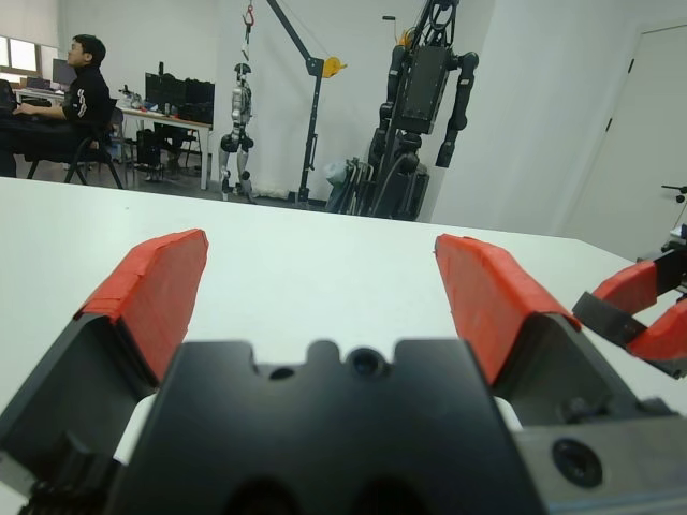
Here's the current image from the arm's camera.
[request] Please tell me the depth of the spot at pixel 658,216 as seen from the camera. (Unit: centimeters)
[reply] 214.3 cm
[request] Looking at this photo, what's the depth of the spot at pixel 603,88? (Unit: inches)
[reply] 97.8 in
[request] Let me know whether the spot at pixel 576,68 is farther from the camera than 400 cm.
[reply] No
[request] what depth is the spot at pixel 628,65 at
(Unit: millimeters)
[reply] 2417 mm
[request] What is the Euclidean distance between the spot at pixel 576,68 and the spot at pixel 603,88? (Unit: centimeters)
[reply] 29.6 cm
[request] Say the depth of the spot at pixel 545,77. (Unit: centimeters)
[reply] 245.3 cm
